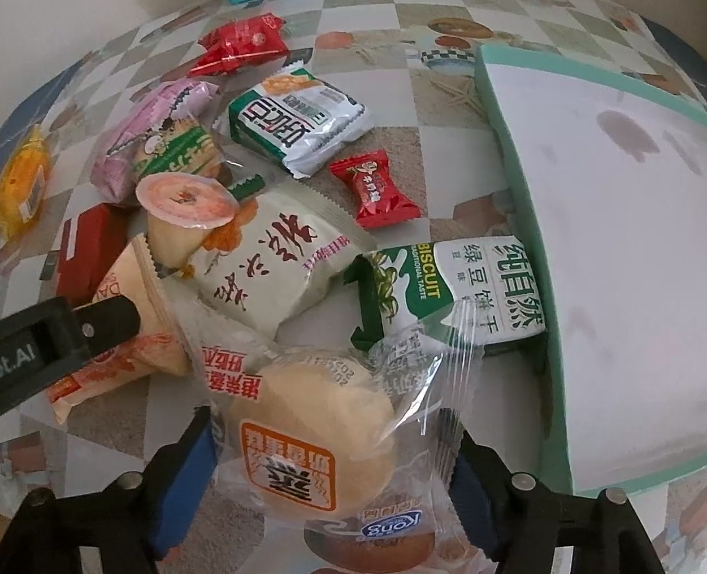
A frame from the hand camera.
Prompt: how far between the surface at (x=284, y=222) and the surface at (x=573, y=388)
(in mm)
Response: About 141 mm.

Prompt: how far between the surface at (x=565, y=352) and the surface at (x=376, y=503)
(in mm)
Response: About 100 mm.

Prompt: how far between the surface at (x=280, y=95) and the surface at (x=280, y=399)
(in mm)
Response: About 154 mm.

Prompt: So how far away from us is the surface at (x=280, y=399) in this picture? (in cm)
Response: About 8.3 cm.

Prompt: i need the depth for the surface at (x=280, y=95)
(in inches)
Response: About 6.4 in.

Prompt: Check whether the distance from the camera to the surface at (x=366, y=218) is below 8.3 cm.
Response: No.

